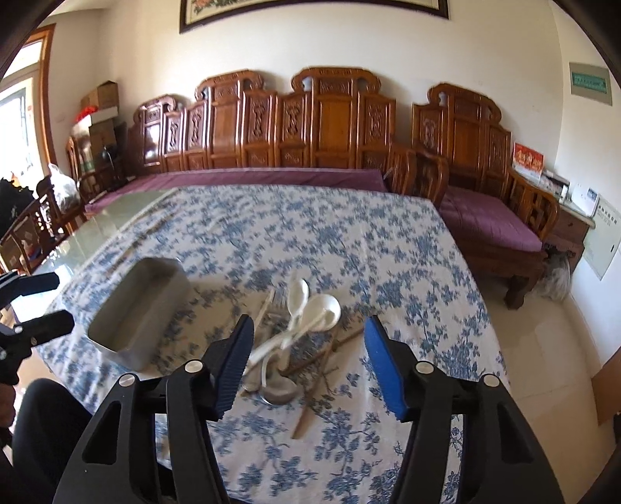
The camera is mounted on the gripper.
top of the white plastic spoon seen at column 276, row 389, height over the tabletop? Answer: Approximately 26 mm
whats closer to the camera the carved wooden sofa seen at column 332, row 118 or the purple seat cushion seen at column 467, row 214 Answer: The purple seat cushion
